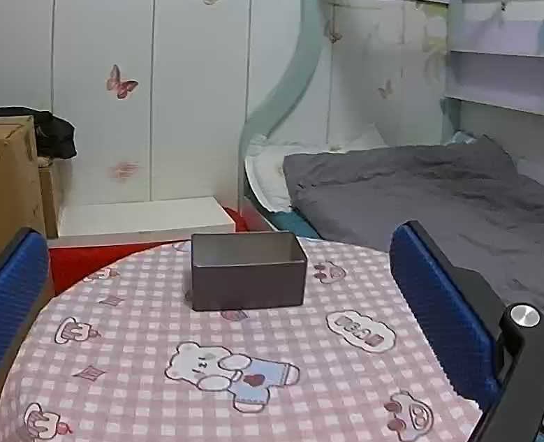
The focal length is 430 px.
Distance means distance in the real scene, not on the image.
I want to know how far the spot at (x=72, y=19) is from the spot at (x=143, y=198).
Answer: It's about 0.78 m.
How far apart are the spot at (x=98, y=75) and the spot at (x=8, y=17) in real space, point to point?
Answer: Best guess: 0.43 m.
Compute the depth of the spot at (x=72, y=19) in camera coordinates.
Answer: Roughly 1.36 m from the viewpoint.
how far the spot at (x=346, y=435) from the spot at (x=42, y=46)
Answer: The distance is about 1.59 m.
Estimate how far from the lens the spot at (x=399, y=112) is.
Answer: Roughly 2.03 m.
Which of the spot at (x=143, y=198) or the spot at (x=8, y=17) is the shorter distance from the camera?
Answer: The spot at (x=8, y=17) is closest.
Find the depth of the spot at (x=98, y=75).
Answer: The spot at (x=98, y=75) sits about 1.48 m away.
